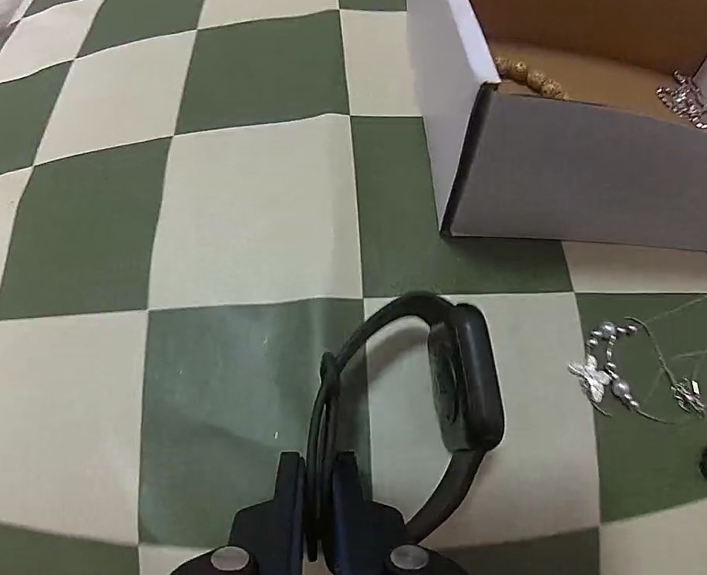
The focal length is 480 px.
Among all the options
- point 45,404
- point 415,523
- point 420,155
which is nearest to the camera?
point 415,523

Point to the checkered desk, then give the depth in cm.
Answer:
[232, 220], 16.8 cm

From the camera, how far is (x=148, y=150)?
0.182 meters

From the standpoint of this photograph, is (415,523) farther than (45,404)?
No

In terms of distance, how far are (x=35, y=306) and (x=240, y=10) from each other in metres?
0.183

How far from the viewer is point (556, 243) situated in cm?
16.5

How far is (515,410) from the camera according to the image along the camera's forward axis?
5.56 inches

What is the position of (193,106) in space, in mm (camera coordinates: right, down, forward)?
(-69, -82, 192)

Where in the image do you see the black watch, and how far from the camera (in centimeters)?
[456, 380], 12.0 centimeters

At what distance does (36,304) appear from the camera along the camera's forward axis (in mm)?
155

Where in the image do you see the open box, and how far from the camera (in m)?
(604, 188), 0.137 m

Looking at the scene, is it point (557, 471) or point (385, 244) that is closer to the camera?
point (557, 471)

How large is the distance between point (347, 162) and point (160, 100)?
0.314 feet

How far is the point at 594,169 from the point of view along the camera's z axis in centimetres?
12.8

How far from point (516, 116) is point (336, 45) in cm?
12.9

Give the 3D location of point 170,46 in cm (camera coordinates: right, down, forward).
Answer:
(-9.1, -12.9, 21.1)

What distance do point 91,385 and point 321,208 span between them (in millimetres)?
103

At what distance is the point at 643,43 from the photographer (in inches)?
7.65

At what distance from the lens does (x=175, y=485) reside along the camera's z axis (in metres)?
0.131

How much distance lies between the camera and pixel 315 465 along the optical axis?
117 mm
